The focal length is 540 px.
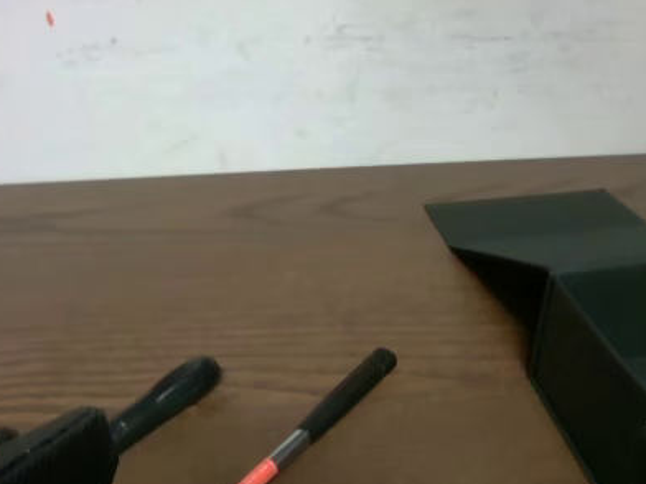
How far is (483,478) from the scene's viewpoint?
10.49 inches

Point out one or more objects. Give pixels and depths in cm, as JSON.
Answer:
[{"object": "hammer", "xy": [299, 440], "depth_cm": 28.8}]

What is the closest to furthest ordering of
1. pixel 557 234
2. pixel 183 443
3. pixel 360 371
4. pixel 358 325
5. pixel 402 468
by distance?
pixel 402 468, pixel 183 443, pixel 360 371, pixel 358 325, pixel 557 234

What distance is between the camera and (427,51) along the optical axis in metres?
0.55

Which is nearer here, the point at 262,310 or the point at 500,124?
the point at 262,310

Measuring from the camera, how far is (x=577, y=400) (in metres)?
0.27

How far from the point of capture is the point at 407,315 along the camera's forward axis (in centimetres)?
38.2

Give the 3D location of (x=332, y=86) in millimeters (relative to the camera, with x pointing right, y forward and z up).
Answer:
(11, 568, 163)

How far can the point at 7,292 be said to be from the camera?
1.430ft

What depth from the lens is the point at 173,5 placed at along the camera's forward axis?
1.726 ft

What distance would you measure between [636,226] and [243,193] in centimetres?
38.3

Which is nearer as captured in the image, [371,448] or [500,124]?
[371,448]

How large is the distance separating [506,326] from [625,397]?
14.2 centimetres

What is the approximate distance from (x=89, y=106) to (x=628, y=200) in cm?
55.5

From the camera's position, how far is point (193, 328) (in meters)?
0.39

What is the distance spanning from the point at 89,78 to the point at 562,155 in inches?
20.66

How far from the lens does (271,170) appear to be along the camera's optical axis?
2.008ft

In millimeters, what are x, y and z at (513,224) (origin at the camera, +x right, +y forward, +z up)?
(176, 481, 16)
